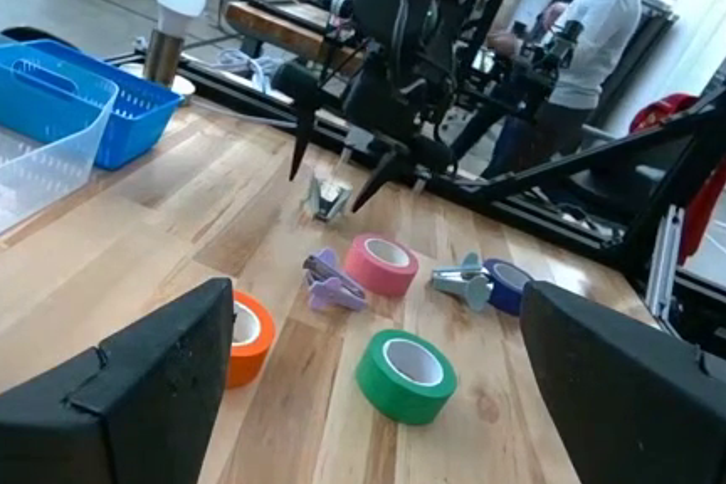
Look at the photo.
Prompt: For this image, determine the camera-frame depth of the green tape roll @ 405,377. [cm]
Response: Estimated at 34.1 centimeters.

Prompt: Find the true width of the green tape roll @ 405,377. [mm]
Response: Close to 60 millimeters.

